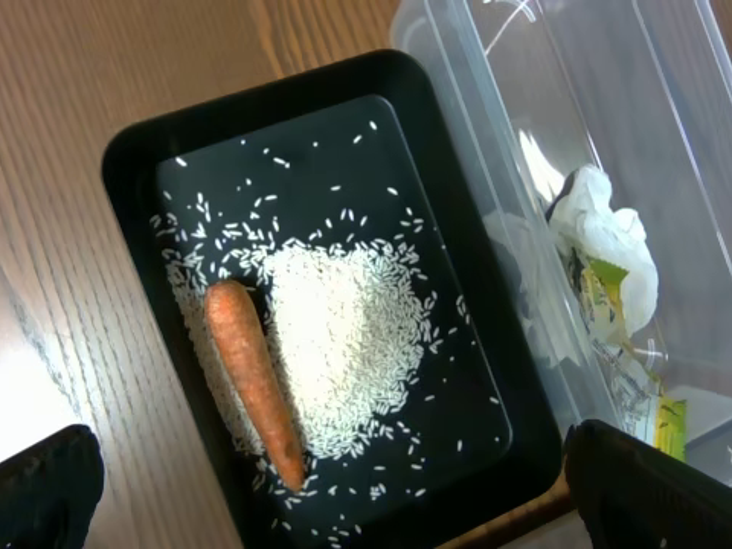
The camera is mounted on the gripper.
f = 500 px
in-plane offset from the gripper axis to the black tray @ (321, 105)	5 millimetres left, then 31 millimetres up
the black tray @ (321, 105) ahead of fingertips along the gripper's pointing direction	249 millimetres
